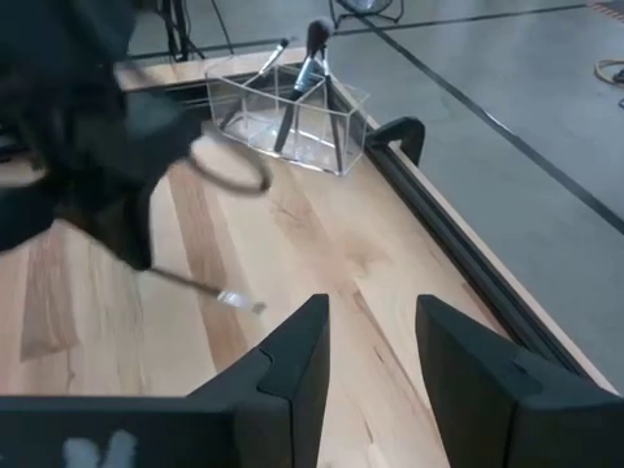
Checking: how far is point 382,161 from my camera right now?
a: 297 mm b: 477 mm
b

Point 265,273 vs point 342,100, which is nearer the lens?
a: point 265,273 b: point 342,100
a

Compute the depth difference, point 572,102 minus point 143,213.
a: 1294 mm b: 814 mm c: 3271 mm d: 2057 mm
d

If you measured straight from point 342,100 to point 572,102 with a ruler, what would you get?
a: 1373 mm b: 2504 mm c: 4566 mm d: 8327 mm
b

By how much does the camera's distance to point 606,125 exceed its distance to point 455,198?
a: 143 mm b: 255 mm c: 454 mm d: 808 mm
c

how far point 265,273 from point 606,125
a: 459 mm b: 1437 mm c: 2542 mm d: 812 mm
c

